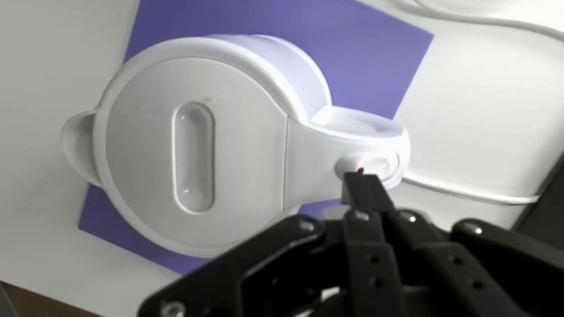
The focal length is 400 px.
[request] closest to cam between the spot at pixel x=244, y=77 and the spot at pixel x=358, y=91?
[reply] The spot at pixel x=244, y=77.
[request] The oval button near x=379, y=165 is how far from the camera?
[reply] 21.6 cm.
[request] which one closer to camera, the spot at pixel x=0, y=296 or the spot at pixel x=241, y=299?
[reply] The spot at pixel x=241, y=299.
[request] Could you check if the spot at pixel x=373, y=10 is closer to the camera than 79 cm? True or false?
[reply] True.
[request] Estimate the real-world distance between the spot at pixel x=373, y=10 and the oval button near x=379, y=165.
[reply] 19.0 cm.
[request] Range to the spot at pixel x=197, y=111?
[reply] 20.9 cm.
[request] What depth would a depth sensor at the camera report for the spot at pixel x=26, y=300?
[reply] 147.2 cm.
